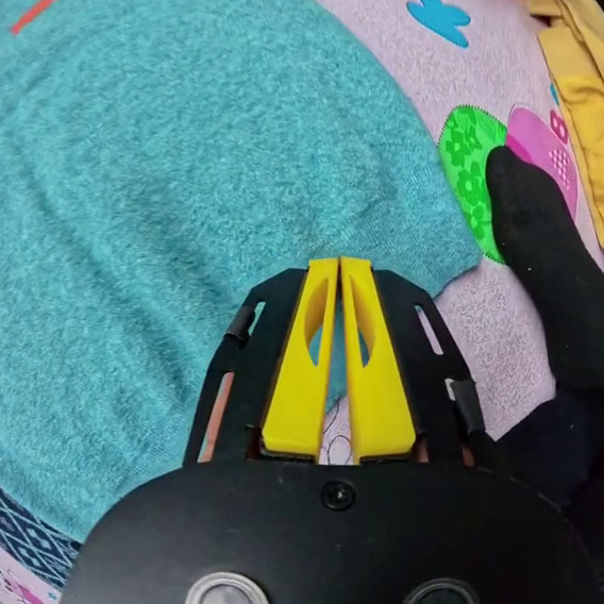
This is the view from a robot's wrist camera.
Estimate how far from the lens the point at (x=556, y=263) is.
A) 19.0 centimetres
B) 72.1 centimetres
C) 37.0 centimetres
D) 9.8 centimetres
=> A) 19.0 centimetres
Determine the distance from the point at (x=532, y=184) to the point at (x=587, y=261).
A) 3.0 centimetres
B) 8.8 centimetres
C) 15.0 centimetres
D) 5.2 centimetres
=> B) 8.8 centimetres
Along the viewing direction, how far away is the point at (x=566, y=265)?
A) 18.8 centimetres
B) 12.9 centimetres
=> A) 18.8 centimetres
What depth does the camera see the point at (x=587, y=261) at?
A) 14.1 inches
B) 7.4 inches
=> B) 7.4 inches
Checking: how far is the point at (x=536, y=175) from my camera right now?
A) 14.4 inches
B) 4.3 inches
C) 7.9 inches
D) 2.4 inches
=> C) 7.9 inches
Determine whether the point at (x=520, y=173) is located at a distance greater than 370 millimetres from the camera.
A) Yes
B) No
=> B) No
